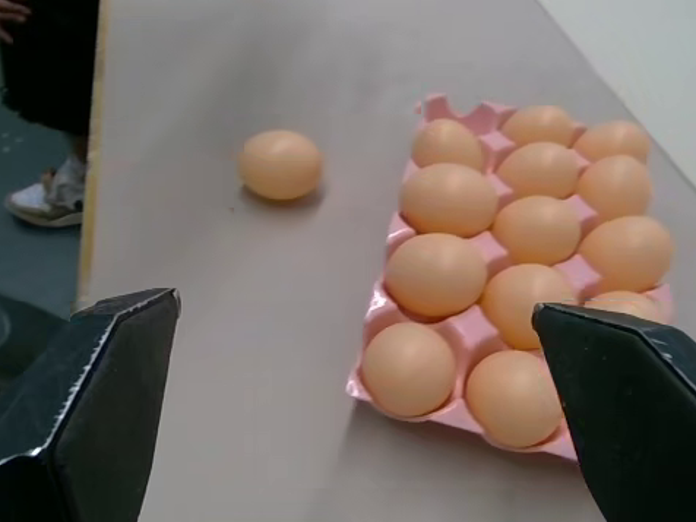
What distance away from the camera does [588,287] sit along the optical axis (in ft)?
0.926

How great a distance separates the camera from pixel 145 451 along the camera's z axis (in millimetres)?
80

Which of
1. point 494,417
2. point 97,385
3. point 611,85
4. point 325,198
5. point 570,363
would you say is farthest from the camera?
point 611,85

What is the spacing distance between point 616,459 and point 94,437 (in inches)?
2.65

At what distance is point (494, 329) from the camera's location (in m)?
0.262

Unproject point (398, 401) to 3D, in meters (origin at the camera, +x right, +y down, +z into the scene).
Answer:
(0.020, 0.056, 0.233)

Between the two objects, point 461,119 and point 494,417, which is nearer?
point 494,417

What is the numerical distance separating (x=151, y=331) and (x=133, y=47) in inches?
15.20

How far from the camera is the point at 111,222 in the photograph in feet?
1.008

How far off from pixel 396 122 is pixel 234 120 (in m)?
0.107

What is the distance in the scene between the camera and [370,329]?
0.844ft

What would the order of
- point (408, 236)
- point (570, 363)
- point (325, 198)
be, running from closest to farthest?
point (570, 363)
point (408, 236)
point (325, 198)

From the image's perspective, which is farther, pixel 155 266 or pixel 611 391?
pixel 155 266

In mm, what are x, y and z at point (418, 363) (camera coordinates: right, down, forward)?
(28, 41, 236)

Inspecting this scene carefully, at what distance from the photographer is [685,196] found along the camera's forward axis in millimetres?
384

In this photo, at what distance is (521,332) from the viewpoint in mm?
259

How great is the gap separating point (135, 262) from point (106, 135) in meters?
0.105

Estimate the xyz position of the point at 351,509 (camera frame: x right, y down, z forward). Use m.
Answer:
(0.001, 0.099, 0.229)

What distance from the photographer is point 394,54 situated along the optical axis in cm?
44.7

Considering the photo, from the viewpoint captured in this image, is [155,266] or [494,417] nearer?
[494,417]

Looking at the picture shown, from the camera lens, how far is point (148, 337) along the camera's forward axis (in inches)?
3.29

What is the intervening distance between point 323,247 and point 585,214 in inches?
5.49

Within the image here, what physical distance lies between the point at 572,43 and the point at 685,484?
505 mm
